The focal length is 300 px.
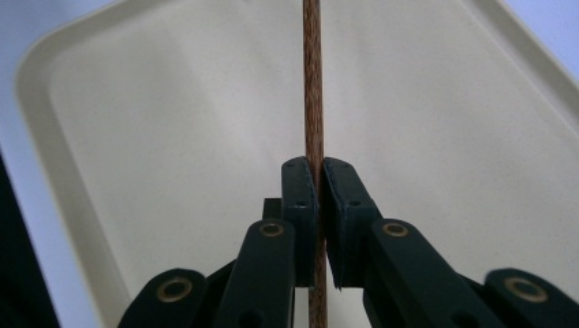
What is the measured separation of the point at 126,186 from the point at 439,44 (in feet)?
0.649

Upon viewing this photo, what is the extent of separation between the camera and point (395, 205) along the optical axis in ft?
0.511

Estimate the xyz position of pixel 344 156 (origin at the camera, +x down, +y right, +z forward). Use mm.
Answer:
(-4, 30, 162)

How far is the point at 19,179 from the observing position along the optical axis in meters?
0.160

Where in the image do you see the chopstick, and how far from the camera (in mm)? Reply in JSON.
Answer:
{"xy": [313, 82], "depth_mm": 98}

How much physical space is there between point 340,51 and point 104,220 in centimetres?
16.2

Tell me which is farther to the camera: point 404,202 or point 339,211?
point 404,202

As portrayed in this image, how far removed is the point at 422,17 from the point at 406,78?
4.5 centimetres

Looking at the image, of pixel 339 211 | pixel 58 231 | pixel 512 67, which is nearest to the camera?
pixel 339 211

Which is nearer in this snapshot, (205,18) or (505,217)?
(505,217)

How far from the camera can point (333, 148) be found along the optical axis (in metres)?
0.163

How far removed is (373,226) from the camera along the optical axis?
0.230 feet

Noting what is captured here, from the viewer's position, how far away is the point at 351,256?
7.5 centimetres

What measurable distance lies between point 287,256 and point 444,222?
12.4cm

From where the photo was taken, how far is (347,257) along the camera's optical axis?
0.247ft

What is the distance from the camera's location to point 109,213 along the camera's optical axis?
155 millimetres

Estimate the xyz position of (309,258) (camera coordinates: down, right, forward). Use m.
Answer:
(0.024, 0.005, 0.075)

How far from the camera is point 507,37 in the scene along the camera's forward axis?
0.175 metres
